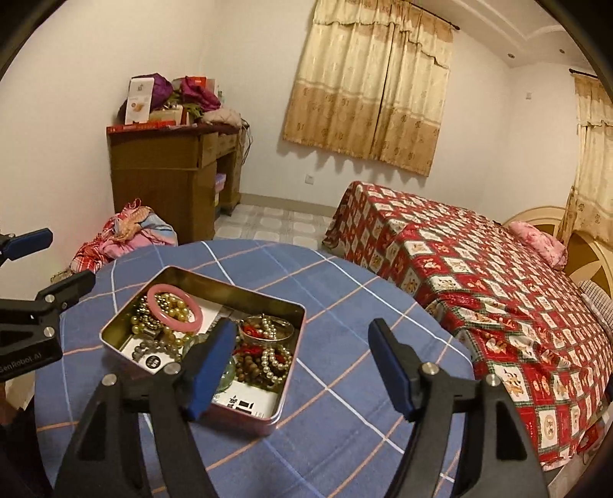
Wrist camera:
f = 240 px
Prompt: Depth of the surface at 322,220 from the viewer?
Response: 231.0 cm

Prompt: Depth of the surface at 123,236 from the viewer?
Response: 87.8 cm

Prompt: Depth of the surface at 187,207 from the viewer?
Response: 110.9 cm

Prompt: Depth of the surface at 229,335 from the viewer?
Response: 10.4 cm

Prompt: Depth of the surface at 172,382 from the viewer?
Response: 6.3 cm

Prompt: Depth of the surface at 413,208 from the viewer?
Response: 107.1 cm

